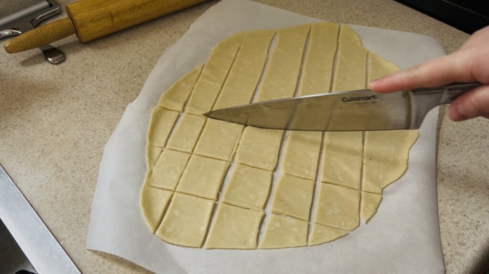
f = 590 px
Could a parallel gripper set to 0.93 cm close around the rolling pin handle at column 41, row 36? nope
How long is the rolling pin handle at column 41, row 36, measured along its longest visible side? 8.9 cm
Please work out how wide the chef's knife is. 3.9 cm
Does the cracker dough at column 261, row 147 fit in 70 cm of space side to side? yep
How far are the cracker dough at column 261, row 147 and the knife handle at column 444, row 93 from each other? 20.0 cm
